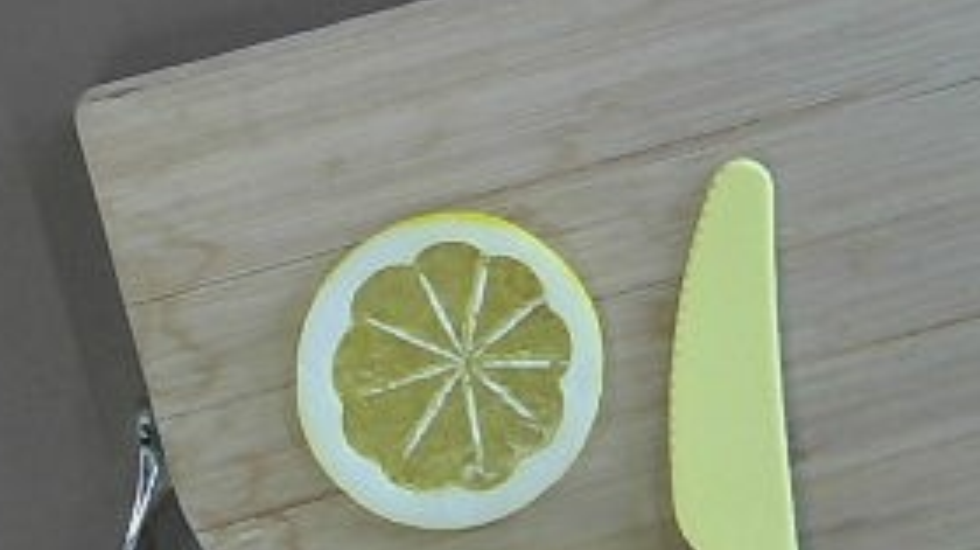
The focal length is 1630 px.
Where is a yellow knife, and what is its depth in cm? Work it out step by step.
Pixel: (726, 387)
Edges: (688, 539), (796, 526)
Span in pixels = √((796 − 688)² + (539 − 526)²) = 109 px
True span ≈ 2.0 cm
Depth = focal length × true span ÷ span in pixels = 1630 × 2.0 ÷ 109 = 29.9 cm
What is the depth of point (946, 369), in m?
0.32
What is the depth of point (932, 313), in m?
0.32
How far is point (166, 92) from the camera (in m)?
0.30
